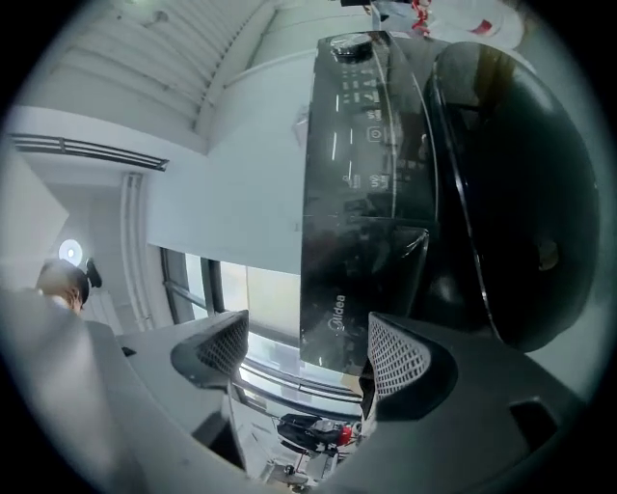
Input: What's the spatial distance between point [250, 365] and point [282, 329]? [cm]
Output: ~103.4 cm
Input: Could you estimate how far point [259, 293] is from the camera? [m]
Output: 1.637 m from the camera.
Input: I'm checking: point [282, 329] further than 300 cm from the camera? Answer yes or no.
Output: no
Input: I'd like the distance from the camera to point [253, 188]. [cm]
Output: 117.3 cm, roughly.
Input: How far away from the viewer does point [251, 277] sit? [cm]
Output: The camera is 165.5 cm from point [251, 277].
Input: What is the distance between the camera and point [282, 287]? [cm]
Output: That's 152.6 cm.
